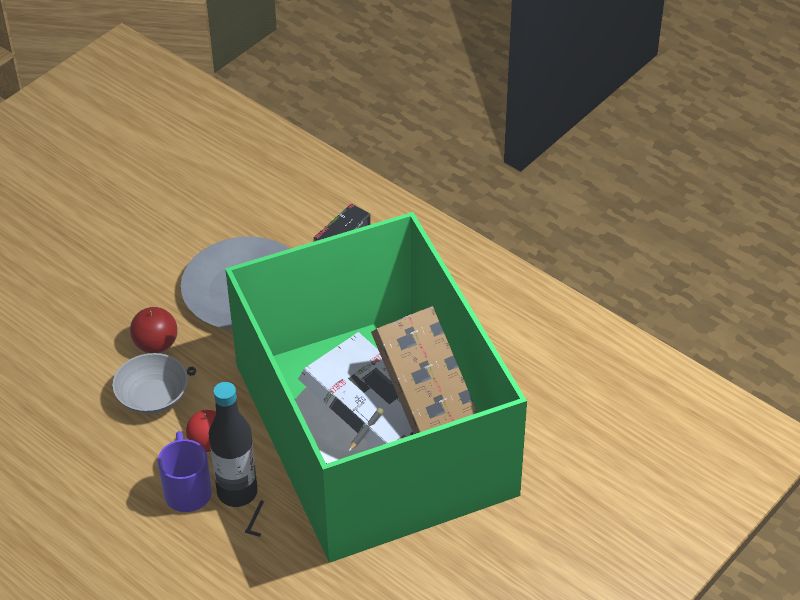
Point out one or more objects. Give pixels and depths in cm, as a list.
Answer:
- bowl (150, 383): 273.9 cm
- pencil (366, 428): 255.6 cm

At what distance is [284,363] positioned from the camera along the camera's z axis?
108.91 inches

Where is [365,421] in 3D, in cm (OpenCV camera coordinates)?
(-5.0, 17.6, 256.3)

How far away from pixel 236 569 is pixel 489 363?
0.462 m

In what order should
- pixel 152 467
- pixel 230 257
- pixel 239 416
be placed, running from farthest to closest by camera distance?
pixel 230 257 → pixel 152 467 → pixel 239 416

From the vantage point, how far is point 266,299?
8.787 ft

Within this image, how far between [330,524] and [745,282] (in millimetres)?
1765

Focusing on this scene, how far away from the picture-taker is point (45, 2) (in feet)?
11.227

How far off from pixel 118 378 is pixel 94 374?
0.203ft

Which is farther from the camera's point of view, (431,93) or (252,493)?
(431,93)

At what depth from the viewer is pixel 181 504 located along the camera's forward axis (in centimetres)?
256.6

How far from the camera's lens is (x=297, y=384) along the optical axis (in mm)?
2737

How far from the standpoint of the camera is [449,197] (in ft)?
13.581

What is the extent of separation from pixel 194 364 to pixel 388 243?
363 mm

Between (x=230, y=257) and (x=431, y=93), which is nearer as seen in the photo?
(x=230, y=257)

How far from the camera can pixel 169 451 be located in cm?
257.0

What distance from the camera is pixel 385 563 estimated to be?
2.518m

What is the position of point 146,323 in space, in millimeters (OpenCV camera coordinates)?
(-392, 36, 2740)
